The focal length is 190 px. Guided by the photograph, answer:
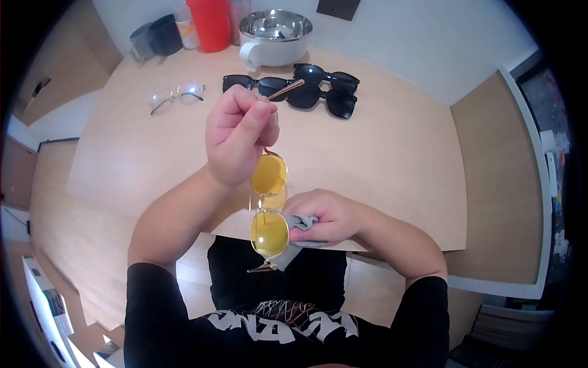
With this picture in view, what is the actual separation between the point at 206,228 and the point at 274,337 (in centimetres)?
20.1

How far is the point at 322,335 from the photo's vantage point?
22.1 cm

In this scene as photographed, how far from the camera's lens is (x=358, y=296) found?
3.293 ft

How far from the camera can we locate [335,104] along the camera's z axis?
340 mm

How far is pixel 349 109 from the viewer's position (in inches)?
13.67

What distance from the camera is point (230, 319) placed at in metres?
0.248

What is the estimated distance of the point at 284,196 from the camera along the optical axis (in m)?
0.317

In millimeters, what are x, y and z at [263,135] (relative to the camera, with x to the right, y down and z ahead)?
(-27, -64, 193)

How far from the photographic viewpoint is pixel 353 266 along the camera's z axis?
1.088 m

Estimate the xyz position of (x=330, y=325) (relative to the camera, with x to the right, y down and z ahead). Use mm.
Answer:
(63, 198, 233)

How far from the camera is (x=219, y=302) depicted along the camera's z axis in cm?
47.3

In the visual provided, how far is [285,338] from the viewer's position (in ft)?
0.726

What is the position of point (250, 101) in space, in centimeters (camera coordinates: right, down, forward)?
(-3.4, -8.5, 15.3)
